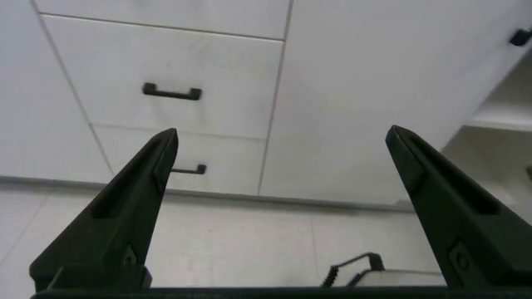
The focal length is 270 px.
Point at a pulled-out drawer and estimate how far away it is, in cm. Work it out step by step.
Location: (119, 56)
Edges: (67, 69), (273, 91)
Size in pixels = sqrt((273 - 67)^2 + (91 - 69)^2) = 207 px
Real size: about 37.1 cm
Distance from the camera = focal length * real size / size in pixels = 270 * 37.1 / 207 = 48.4 cm
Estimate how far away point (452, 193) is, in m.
0.088
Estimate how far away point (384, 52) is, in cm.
43.9
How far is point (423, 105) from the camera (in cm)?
51.6
